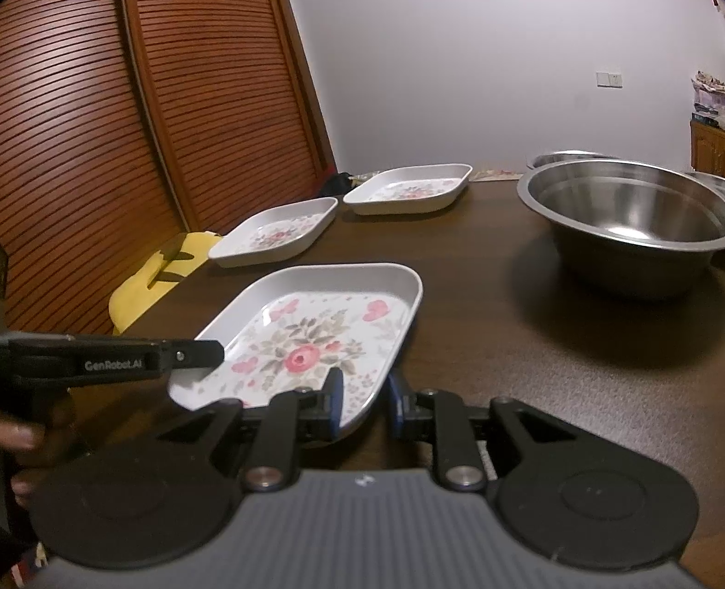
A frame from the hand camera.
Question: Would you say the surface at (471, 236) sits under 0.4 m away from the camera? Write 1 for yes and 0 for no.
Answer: 1

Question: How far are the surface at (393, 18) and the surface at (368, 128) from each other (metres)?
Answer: About 0.83 m.

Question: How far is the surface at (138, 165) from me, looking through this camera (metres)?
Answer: About 0.73 m.

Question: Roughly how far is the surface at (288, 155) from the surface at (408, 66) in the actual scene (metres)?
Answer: About 1.24 m.

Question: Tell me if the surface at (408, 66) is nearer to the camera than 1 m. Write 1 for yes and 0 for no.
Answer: 0

